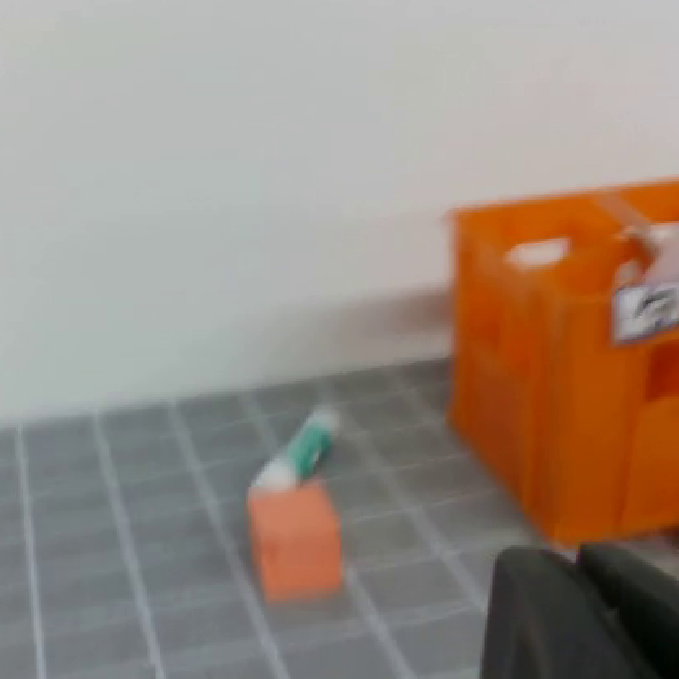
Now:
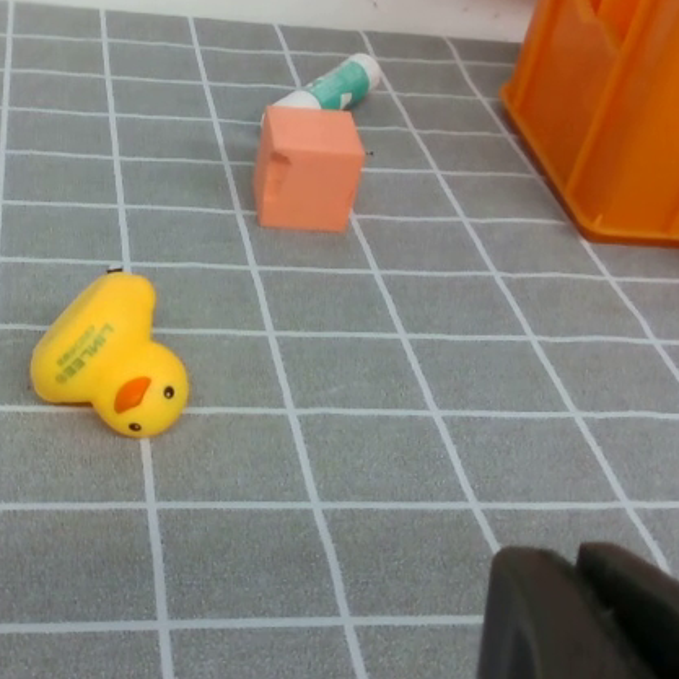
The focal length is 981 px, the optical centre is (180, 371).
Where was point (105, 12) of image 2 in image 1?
[98, 415]
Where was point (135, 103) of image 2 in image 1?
[138, 500]
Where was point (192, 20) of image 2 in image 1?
[173, 405]
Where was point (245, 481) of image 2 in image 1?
out of view
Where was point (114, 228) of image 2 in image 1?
[142, 636]
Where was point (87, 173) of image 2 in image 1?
[109, 584]
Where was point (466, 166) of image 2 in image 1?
[434, 495]
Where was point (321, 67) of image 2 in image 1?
[289, 426]
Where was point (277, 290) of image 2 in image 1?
[294, 667]
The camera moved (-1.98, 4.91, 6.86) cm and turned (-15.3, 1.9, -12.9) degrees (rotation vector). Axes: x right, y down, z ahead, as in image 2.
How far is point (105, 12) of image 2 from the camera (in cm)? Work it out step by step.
In image 1: (98, 415)
Lens distortion: small
With the camera's turn undone = (98, 415) rotated by (15.3, -1.9, 12.9) degrees = (85, 127)
Parallax in y = 127 - 12 = 115 px
Pixels from centre = 127 - 371 = -244 px
Depth = (focal length × move down - pixels from centre × move ahead) / parallax = (981 × 4.91 - (-244) × 6.86) / 115 = (4816.71 - (-1673.84)) / 115 = 6490.55 / 115 = 56.4 cm
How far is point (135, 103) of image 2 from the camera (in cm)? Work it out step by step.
In image 1: (138, 500)
Lens distortion: small
With the camera's turn undone = (138, 500) rotated by (15.3, -1.9, 12.9) degrees = (107, 222)
Parallax in y = 222 - 103 = 119 px
Pixels from centre = 222 - 371 = -149 px
Depth = (focal length × move down - pixels from centre × move ahead) / parallax = (981 × 4.91 - (-149) × 6.86) / 119 = (4816.71 - (-1022.14)) / 119 = 5838.85 / 119 = 49.1 cm
